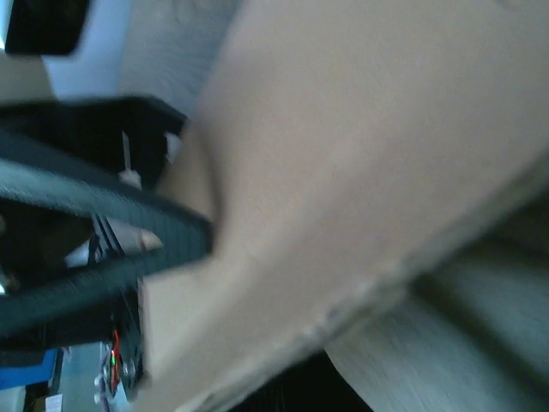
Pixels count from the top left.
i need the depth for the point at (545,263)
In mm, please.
approx. 88 mm
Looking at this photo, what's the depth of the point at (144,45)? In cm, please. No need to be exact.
approx. 42 cm
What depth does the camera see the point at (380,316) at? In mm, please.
approx. 125 mm
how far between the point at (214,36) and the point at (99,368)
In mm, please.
approx. 410 mm
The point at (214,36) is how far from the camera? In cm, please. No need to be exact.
approx. 26 cm
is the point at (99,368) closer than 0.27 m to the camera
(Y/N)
N
